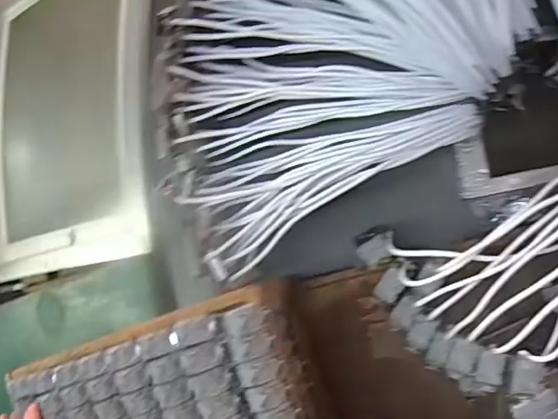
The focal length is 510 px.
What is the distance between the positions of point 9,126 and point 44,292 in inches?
12.65

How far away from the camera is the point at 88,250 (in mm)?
690

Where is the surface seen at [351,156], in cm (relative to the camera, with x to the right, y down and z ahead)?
(7.1, -5.4, 51.0)

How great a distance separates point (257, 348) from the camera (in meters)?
0.441

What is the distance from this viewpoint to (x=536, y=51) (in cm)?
53.2

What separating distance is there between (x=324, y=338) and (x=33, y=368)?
36.5 centimetres

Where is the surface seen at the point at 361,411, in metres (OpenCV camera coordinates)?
(0.087, 0.226, 0.535)

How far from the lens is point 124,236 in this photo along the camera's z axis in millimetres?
666

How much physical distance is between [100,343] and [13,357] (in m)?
0.334

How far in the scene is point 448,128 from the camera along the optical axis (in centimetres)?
49.6

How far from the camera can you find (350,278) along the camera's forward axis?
1.829ft

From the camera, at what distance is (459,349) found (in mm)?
427

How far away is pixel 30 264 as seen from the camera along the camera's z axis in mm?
738

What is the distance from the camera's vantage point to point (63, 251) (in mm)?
712

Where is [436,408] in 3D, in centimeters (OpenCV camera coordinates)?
(17.4, 22.8, 52.8)
